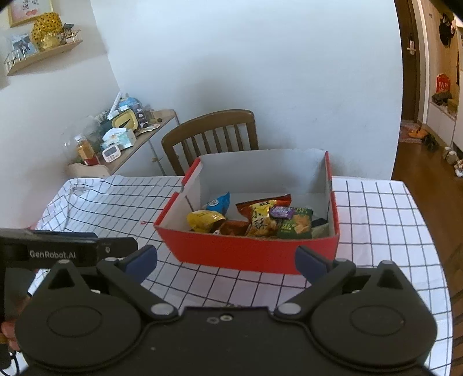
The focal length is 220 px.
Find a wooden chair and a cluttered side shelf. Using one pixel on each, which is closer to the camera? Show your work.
Wooden chair: at (214, 121), depth ~ 98.1 cm
Cluttered side shelf: at (121, 136), depth ~ 88.8 cm
Depths: 88.8 < 98.1
Answer: cluttered side shelf
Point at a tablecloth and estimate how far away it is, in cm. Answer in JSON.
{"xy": [376, 217], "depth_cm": 35.8}
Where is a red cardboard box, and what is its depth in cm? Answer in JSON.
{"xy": [248, 254], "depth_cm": 30.6}
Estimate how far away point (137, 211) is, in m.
0.567
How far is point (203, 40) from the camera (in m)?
0.877
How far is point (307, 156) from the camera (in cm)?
40.6
